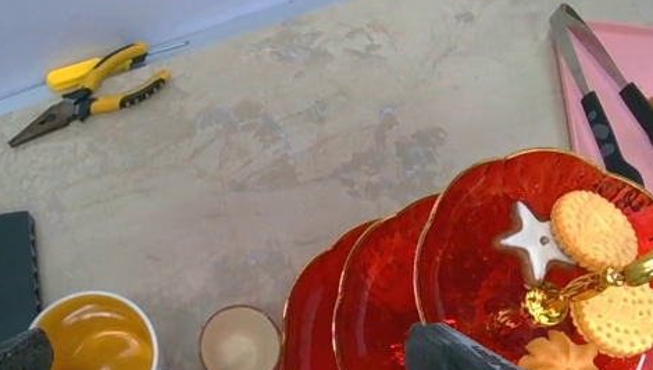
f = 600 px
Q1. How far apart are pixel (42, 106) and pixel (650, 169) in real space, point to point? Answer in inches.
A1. 24.4 in

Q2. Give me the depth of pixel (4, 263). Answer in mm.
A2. 468 mm

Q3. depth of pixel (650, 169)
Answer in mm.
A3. 658 mm

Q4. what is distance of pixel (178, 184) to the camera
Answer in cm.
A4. 55.1 cm

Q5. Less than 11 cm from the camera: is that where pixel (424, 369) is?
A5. no

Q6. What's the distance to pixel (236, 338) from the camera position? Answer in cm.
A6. 49.9 cm

